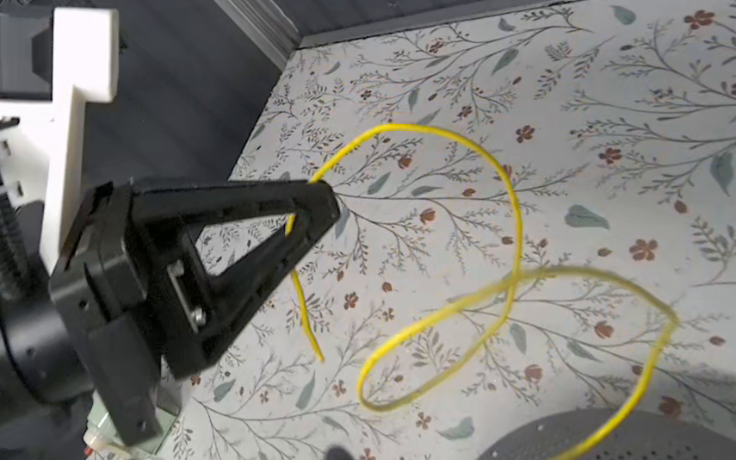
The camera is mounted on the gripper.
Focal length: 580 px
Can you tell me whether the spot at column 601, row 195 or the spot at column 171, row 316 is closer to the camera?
the spot at column 171, row 316
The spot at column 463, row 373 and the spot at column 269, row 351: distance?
approx. 20.4 cm
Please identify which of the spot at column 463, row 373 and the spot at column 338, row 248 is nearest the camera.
the spot at column 463, row 373
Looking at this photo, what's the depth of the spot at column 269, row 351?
approx. 61.9 cm
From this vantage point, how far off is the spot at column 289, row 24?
approx. 89.9 cm
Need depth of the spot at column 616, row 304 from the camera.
approx. 47.7 cm
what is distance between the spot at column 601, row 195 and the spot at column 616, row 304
approx. 8.5 cm
